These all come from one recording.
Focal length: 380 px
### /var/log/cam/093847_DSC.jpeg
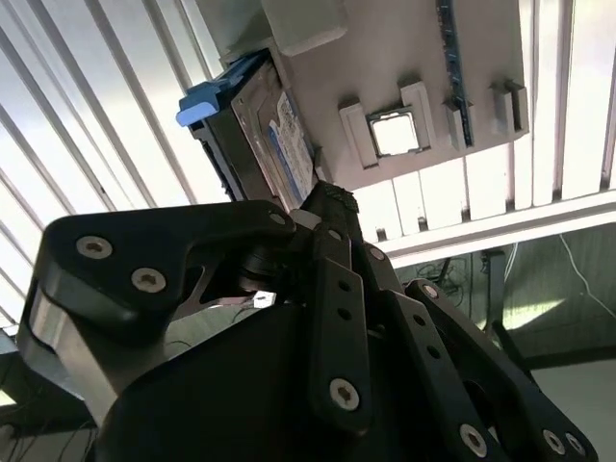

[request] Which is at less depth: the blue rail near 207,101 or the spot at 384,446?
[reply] the spot at 384,446
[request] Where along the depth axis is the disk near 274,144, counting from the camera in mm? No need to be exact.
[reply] approx. 195 millimetres
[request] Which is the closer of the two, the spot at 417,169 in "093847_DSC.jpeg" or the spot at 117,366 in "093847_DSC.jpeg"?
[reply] the spot at 117,366 in "093847_DSC.jpeg"
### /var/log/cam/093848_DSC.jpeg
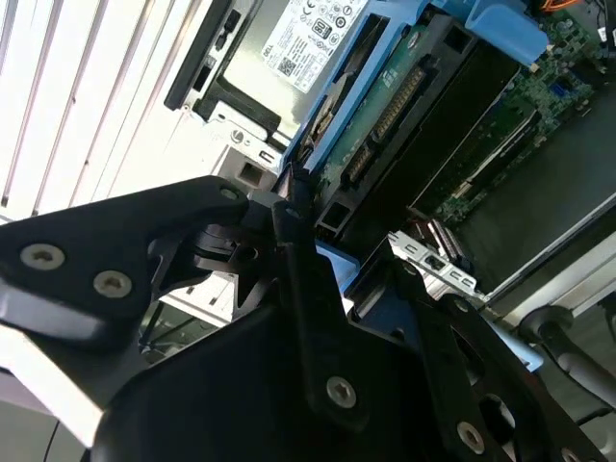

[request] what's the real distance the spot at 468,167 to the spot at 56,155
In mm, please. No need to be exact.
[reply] approx. 496 millimetres
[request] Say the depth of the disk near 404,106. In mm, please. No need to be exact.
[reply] approx. 111 millimetres
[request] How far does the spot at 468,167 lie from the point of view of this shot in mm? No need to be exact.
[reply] approx. 395 millimetres
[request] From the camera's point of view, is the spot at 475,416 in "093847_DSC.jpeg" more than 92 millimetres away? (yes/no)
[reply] no
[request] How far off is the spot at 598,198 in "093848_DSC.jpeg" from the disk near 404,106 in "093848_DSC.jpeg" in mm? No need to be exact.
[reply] approx. 303 millimetres
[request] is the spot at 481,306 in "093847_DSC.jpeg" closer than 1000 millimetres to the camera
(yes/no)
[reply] no
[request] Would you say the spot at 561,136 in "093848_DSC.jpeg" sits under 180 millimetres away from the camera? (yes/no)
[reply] no
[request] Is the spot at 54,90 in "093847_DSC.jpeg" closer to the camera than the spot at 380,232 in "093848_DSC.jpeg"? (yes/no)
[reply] no
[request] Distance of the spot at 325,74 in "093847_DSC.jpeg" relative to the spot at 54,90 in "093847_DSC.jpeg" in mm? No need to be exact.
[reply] approx. 219 millimetres
